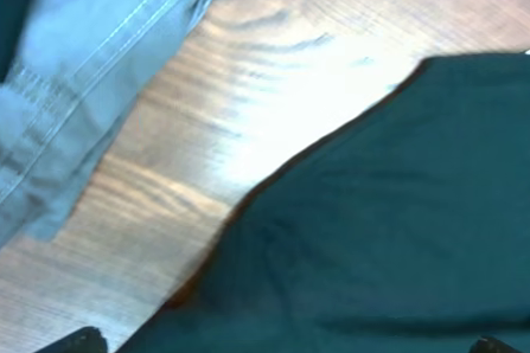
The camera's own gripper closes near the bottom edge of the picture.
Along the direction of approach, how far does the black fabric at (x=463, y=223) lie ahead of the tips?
6.9 in
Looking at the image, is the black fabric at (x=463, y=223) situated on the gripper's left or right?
right
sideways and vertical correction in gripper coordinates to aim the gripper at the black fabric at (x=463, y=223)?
right 4.9 in, down 2.2 in
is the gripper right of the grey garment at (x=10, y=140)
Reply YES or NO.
YES
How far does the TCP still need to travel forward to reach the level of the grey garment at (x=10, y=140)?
3.4 in
